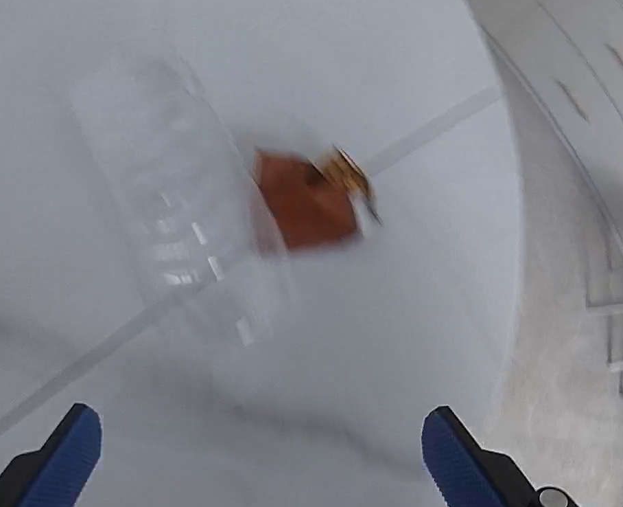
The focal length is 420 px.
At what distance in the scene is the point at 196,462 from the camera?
17.2 centimetres

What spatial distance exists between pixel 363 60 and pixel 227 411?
23.5 cm

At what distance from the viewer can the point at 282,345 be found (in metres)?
0.200

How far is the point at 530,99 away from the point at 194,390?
1.854 meters

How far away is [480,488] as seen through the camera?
7.5 cm

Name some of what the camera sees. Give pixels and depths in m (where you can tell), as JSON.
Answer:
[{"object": "clear plastic bottle", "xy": [179, 210]}, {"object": "brown wrapper", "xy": [309, 199], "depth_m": 0.205}]

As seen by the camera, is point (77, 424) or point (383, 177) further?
point (383, 177)

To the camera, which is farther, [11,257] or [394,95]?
[394,95]

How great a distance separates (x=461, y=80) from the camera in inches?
11.66

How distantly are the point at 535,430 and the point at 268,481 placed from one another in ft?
4.411

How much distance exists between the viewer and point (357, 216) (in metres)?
0.212

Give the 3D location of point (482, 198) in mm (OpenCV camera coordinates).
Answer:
(117, -39, 270)

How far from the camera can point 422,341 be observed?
0.227m

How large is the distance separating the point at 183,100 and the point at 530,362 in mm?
1347

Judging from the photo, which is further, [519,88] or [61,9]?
[519,88]

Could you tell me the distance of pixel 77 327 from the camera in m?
0.169

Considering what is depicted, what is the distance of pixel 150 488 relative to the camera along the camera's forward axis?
162 mm

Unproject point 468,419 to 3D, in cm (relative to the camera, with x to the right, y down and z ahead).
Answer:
(9.8, 9.6, 22.7)
